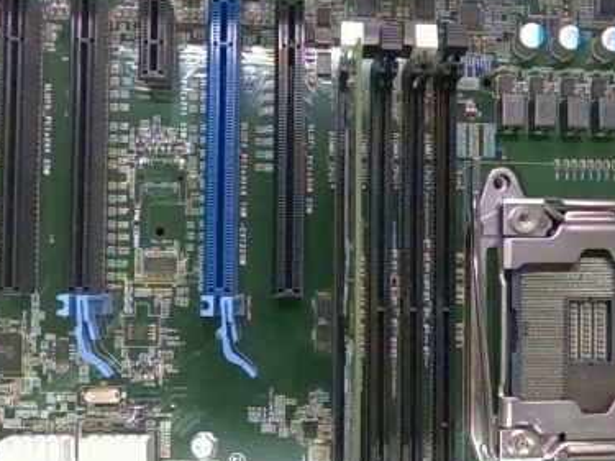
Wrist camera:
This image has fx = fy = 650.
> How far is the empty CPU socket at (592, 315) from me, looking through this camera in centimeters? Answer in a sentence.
It's about 19.9 cm away.
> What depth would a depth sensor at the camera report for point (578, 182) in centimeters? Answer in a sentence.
I'd estimate 20.6 cm.
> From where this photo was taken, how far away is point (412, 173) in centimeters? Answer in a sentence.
Its depth is about 20.4 cm.
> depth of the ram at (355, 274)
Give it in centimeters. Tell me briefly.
Looks like 20.1 cm.
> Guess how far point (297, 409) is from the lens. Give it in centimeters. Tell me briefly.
19.8 cm, roughly.
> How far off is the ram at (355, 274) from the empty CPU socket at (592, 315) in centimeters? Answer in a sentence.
The distance is about 7.7 cm.
